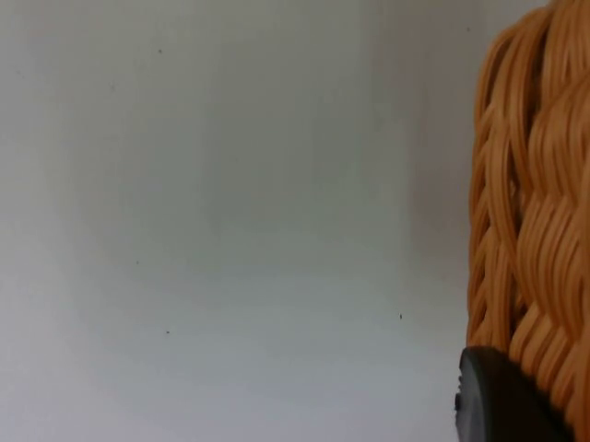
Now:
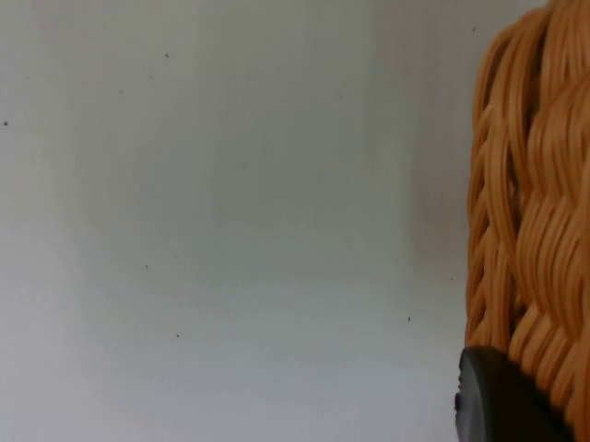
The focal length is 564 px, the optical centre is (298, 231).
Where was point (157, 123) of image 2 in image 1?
[150, 119]
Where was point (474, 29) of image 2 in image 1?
[470, 26]
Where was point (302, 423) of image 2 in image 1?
[295, 421]
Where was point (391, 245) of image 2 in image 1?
[385, 243]
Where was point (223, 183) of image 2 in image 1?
[217, 180]
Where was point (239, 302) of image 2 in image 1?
[232, 299]
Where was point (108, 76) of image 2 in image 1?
[101, 71]
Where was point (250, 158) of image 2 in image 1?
[244, 155]
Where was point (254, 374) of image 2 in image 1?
[247, 371]
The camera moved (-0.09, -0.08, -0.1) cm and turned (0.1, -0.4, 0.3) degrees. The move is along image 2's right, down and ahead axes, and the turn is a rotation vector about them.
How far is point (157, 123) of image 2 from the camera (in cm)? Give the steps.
Same point in image 1: (150, 119)
Lens distortion: small
With the camera's turn undone = (150, 119) rotated by (-0.1, 0.4, -0.3) degrees = (154, 121)
Disparity in x = 154 - 157 = -3 px, too small to triangulate
Estimated depth ≈ 20.8 cm
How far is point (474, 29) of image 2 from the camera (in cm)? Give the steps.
Same point in image 1: (470, 26)
Lens distortion: small
With the camera's turn undone = (470, 26) rotated by (-0.1, 0.4, -0.3) degrees = (473, 26)
Disparity in y = 26 - 29 = -3 px, too small to triangulate
Estimated depth ≈ 25.2 cm
